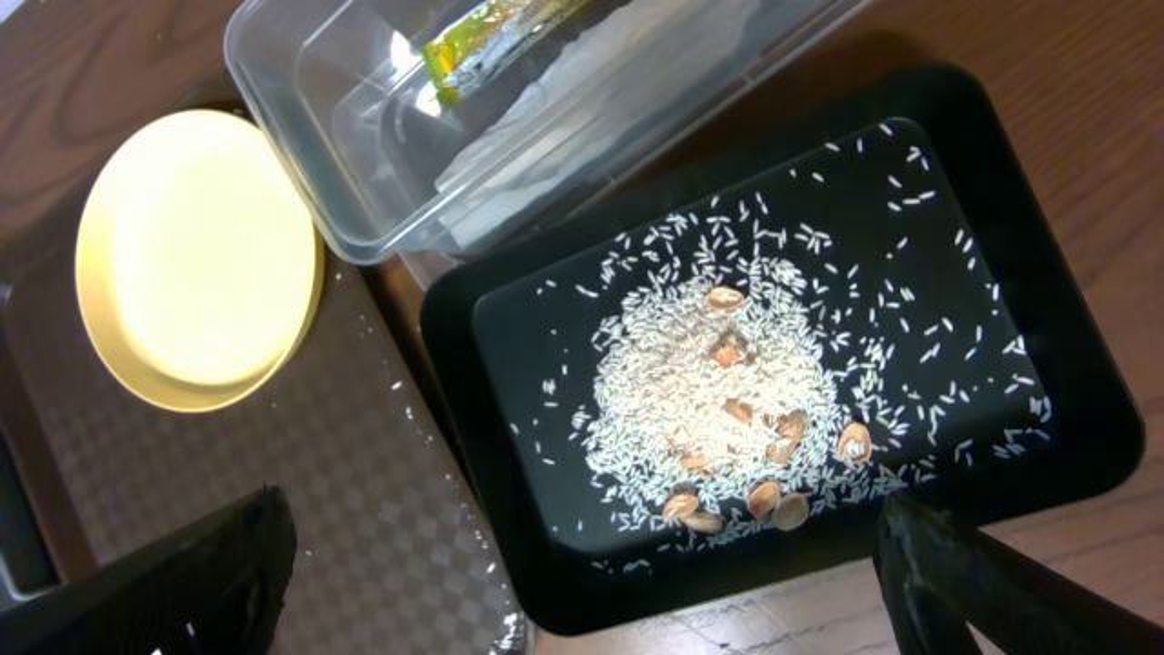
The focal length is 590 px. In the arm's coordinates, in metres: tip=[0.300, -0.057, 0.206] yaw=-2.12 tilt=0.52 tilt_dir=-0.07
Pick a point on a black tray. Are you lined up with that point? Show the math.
Black tray: pixel (579, 599)
Going straight down, the gripper lands at: (685, 406)
Offset right in the image ≈ -0.054 m
Offset up in the image ≈ -0.102 m
Image right, in the arm's axes = (cos(yaw), sin(yaw)) = (cos(-2.12), sin(-2.12)) = (-0.522, -0.853)
Image up, in the arm's axes = (-sin(yaw), cos(yaw)) = (0.853, -0.522)
Move = offset right · image right + offset up · image up = -0.054 · (-0.522, -0.853) + (-0.102) · (0.853, -0.522) = (-0.059, 0.099) m
Target = tip + move = (0.300, -0.057) + (-0.059, 0.099) = (0.241, 0.042) m
Distance to move = √((-0.059)² + 0.099²) = 0.115 m
Lined up (within 0.02 m)? 0.115 ≥ 0.02, so no
